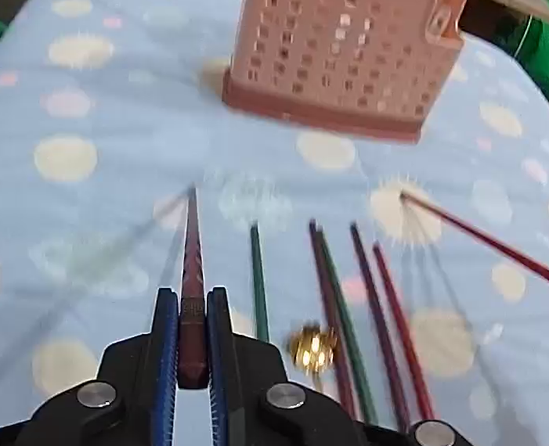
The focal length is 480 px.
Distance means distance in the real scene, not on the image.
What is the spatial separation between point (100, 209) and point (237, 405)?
9.80 inches

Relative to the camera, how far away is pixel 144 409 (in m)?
0.07

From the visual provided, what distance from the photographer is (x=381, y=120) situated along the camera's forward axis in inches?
16.17

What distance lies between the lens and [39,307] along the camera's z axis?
0.24 m

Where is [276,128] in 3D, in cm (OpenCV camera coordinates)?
(0.3, -7.7, 39.3)

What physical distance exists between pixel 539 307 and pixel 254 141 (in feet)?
0.89

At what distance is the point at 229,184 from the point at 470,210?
207mm

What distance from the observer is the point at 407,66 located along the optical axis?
366 millimetres

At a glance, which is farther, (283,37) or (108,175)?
(283,37)

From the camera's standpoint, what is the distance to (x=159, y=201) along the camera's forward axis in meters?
0.32

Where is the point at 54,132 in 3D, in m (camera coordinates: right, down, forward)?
(-0.162, -0.066, 0.326)

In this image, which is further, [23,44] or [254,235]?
[23,44]

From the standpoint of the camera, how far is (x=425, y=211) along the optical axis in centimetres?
37.6

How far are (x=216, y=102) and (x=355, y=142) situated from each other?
12.4 cm

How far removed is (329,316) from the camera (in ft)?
0.97

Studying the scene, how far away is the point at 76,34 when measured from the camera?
0.41 meters

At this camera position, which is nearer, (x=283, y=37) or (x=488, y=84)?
(x=283, y=37)
